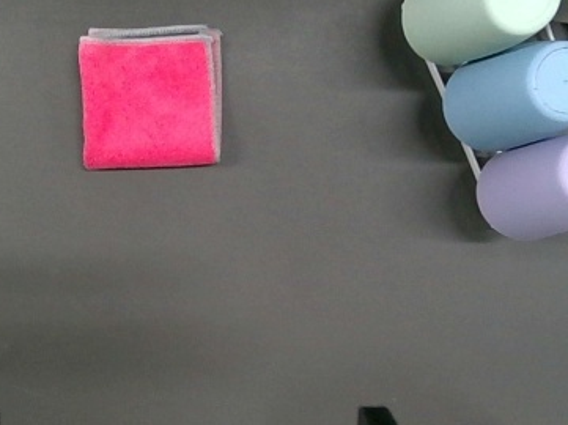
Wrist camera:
range to the spot at pixel [178, 254] (mm):
564
line length the spot at pixel [49, 140] to the spot at pixel [405, 362] (mm):
397
dist the spot at pixel [181, 392] to the spot at pixel [334, 126] (mm):
294
sensor-to-spot at pixel [424, 249] distance (mm):
587
measured distance the spot at pixel [321, 44] to the spot at pixel [424, 249] (mm):
210
the spot at pixel [49, 140] depth estimate (mm):
535
measured depth of the spot at pixel [334, 126] (mm):
559
